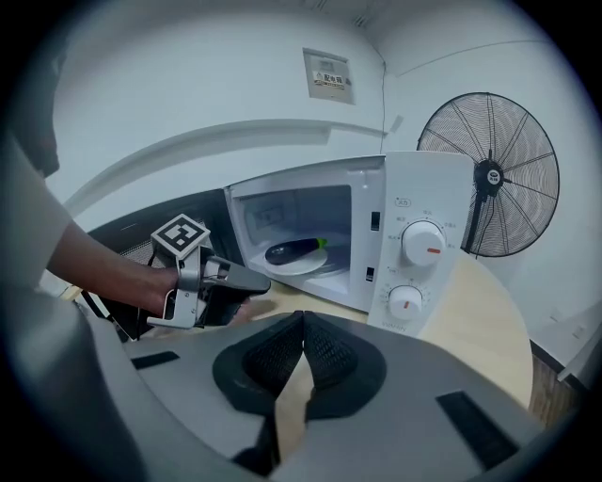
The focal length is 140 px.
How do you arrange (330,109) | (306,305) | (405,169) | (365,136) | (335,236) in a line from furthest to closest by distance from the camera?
(365,136) → (330,109) → (335,236) → (306,305) → (405,169)

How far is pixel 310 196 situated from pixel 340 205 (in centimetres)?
11.2

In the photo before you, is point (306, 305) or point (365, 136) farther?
point (365, 136)

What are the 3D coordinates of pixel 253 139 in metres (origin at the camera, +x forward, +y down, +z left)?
(0.925, -0.774, 0.377)

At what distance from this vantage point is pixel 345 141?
108.6cm

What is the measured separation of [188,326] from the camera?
0.431 feet

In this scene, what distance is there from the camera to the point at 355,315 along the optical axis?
0.240 metres

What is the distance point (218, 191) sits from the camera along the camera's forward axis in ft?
0.974

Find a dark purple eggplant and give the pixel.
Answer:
(293, 249)

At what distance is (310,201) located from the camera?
19.86 inches

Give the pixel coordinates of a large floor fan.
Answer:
(488, 173)

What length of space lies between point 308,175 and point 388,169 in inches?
4.31

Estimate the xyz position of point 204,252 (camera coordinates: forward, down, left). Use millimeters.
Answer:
(178, 17, 139)

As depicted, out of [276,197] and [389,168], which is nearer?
[389,168]

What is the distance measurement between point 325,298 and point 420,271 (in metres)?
0.204

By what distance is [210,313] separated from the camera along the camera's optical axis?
178 millimetres

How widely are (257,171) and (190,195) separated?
0.901 meters

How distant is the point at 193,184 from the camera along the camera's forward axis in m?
0.878

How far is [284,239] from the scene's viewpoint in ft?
1.651
